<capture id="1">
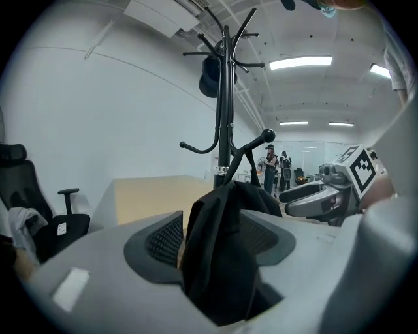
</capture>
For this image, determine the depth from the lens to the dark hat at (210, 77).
26 centimeters
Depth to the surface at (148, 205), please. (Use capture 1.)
47 centimeters
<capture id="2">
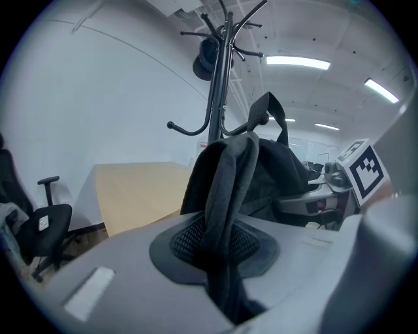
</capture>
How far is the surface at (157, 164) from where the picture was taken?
113 centimeters
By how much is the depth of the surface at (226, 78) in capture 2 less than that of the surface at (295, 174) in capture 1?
373 centimeters
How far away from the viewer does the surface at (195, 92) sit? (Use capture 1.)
148 centimeters
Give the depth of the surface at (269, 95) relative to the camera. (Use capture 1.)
283 centimeters
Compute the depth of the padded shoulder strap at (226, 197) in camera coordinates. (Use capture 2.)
9 centimeters
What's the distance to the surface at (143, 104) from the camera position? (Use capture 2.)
90 centimeters
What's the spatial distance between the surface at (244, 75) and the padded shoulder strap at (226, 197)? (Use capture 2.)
377 centimeters
